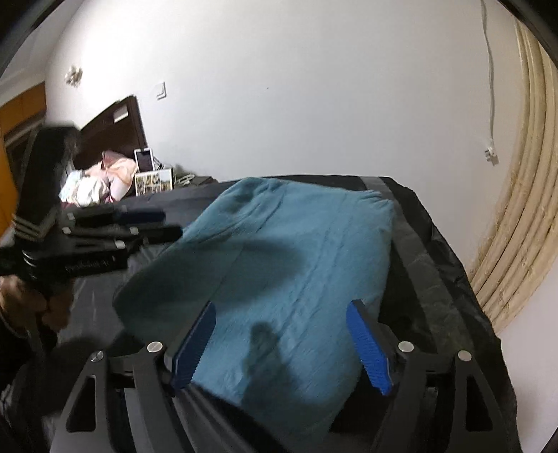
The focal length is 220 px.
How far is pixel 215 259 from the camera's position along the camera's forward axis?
19.0 centimetres

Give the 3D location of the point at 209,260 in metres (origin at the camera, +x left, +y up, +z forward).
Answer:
(0.062, -0.030, 0.189)

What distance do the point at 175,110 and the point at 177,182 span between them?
40.2 centimetres

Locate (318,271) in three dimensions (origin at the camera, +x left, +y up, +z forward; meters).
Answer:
(-0.030, -0.034, 0.164)

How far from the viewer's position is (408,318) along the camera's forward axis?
0.179 meters

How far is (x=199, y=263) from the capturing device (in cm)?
18.6

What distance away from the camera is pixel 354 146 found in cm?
78.3

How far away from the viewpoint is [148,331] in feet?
0.448

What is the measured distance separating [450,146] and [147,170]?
1.418 metres

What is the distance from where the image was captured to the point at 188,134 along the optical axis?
1031mm

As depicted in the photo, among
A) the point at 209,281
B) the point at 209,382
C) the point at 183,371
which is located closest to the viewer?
the point at 183,371

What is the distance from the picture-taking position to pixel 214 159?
1.058 meters

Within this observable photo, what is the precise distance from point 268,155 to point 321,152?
237 millimetres

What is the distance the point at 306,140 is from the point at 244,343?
2.782 ft

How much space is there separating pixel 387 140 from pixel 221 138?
0.735 metres

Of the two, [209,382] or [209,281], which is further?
[209,281]

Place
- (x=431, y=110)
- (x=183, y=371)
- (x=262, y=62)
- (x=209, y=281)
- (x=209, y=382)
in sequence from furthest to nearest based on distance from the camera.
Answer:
(x=262, y=62) > (x=431, y=110) > (x=209, y=281) > (x=209, y=382) > (x=183, y=371)

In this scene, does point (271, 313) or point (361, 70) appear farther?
point (361, 70)

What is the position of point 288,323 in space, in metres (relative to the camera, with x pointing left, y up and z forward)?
(-0.006, -0.062, 0.130)

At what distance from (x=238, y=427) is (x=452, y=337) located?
213 mm

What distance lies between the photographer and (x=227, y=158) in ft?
3.380

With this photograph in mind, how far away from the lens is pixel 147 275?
6.65 inches

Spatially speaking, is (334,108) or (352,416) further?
(334,108)
